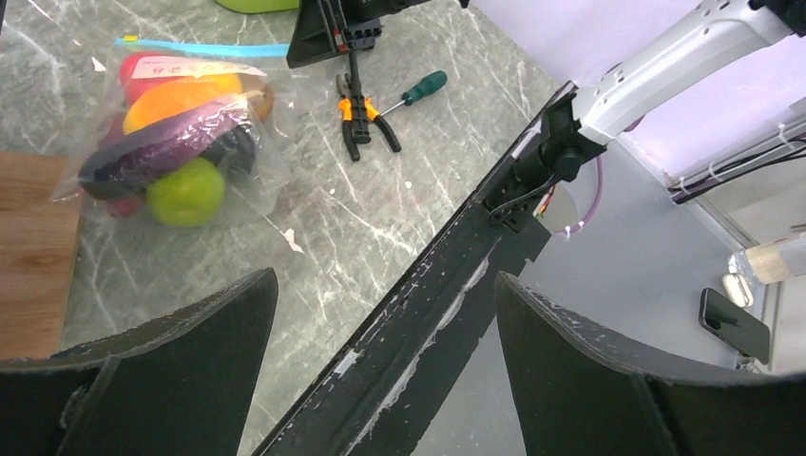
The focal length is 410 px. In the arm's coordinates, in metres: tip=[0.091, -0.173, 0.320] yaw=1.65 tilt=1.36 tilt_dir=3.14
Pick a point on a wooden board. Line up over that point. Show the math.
Wooden board: pixel (37, 222)
Where the gripper would land: (277, 373)
Offset right in the picture ≈ -0.232 m
Offset up in the picture ≈ 0.115 m
Picture right, in the arm's axes = (cos(yaw), sin(yaw)) = (cos(1.65), sin(1.65)) = (-0.079, 0.997)
Picture up, in the arm's axes = (-sin(yaw), cos(yaw)) = (-0.997, -0.079)
Move = offset right × picture right + offset up × picture up = -0.232 × (-0.079, 0.997) + 0.115 × (-0.997, -0.079) = (-0.096, -0.240) m
Goal = tip + move = (0.091, -0.173) + (-0.096, -0.240) = (-0.005, -0.413) m
Length of the move = √((-0.096)² + (-0.240)²) = 0.258 m
Lined up before the move (within 0.02 m)? 0.258 ≥ 0.02, so no
